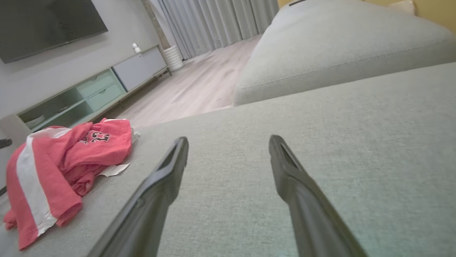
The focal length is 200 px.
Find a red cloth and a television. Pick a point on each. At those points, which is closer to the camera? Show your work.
Red cloth: pixel (56, 164), depth ≈ 28.6 cm
Television: pixel (32, 13), depth ≈ 181.1 cm
Compare the depths: 28.6 < 181.1
Closer: red cloth
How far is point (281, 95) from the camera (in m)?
0.533
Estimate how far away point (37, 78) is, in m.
1.866
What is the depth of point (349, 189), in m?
0.152
